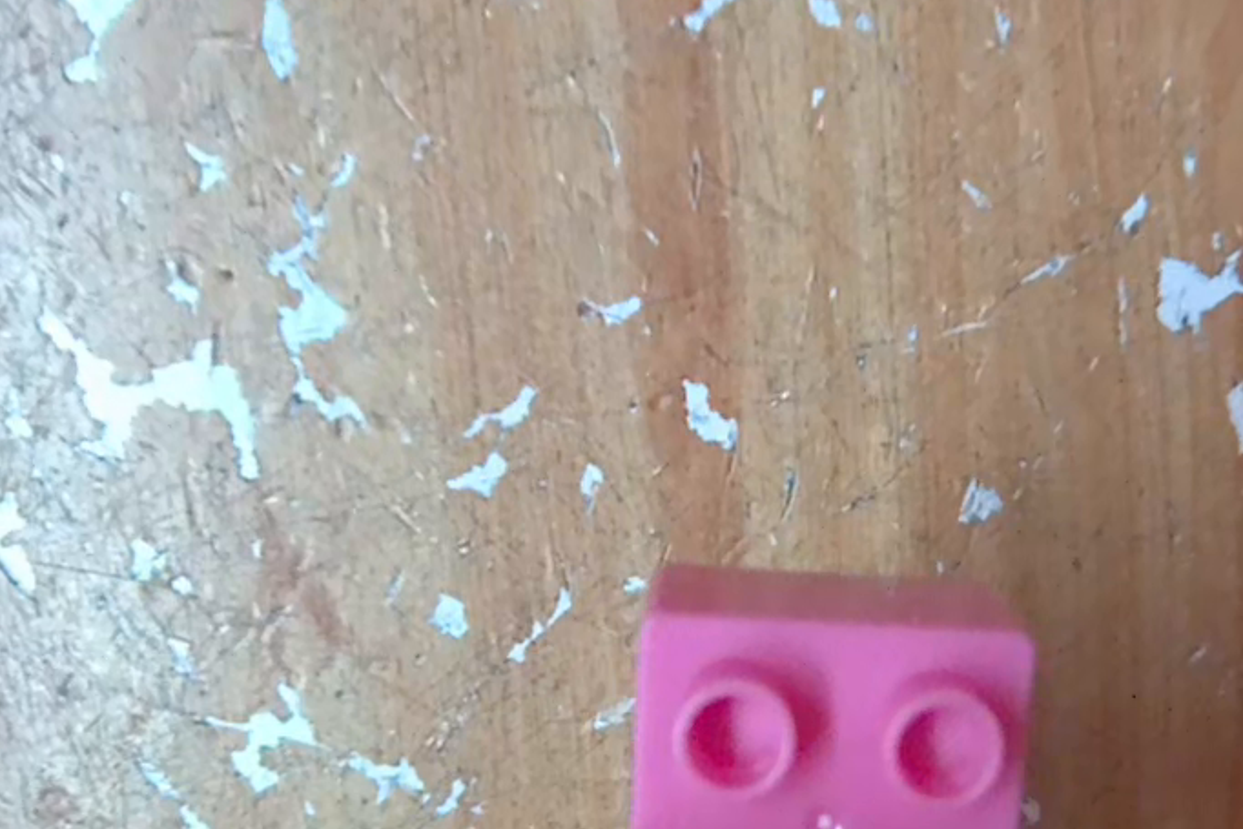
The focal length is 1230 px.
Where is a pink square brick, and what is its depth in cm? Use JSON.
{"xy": [835, 704], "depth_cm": 8.9}
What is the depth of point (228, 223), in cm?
18.0
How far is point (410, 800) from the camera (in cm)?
20.2
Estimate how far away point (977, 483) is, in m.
0.197
